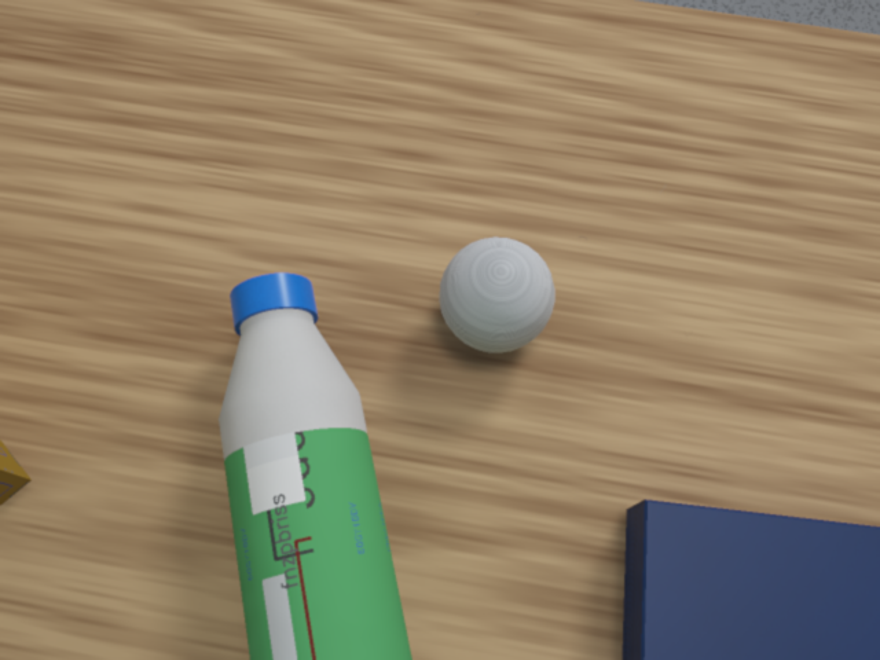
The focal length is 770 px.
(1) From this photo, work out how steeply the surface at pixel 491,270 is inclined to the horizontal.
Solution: About 9°
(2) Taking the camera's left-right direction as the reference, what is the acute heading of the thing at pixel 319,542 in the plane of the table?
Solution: About 77°
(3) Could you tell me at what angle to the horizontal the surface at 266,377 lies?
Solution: About 23°
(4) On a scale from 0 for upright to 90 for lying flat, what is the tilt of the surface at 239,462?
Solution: About 48°
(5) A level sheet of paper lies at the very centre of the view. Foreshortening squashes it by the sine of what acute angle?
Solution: About 70°
